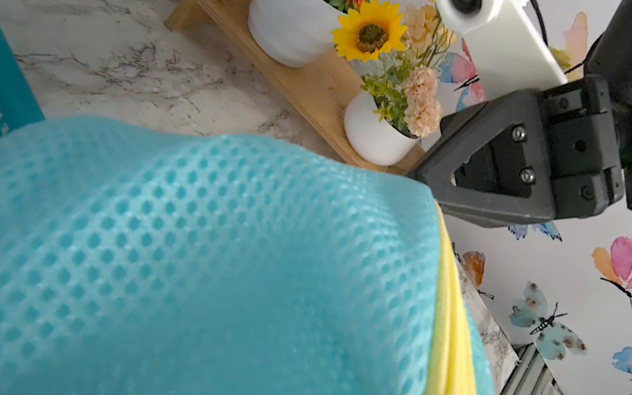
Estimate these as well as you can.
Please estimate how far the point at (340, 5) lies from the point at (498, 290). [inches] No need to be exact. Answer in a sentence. A string stretched from the point at (340, 5) to the point at (498, 290) would measure 21 in.
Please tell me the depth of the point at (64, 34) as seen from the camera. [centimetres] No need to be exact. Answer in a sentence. The estimated depth of the point at (64, 34) from the camera is 58 cm.
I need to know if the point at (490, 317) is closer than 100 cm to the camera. Yep
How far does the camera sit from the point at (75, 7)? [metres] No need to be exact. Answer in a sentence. Relative to the camera, the point at (75, 7) sits at a depth of 0.61 m.
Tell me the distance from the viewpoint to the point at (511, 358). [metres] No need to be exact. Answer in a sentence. In this image, the depth of the point at (511, 358) is roughly 0.74 m.
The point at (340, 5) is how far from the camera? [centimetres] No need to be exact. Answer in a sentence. The depth of the point at (340, 5) is 57 cm.
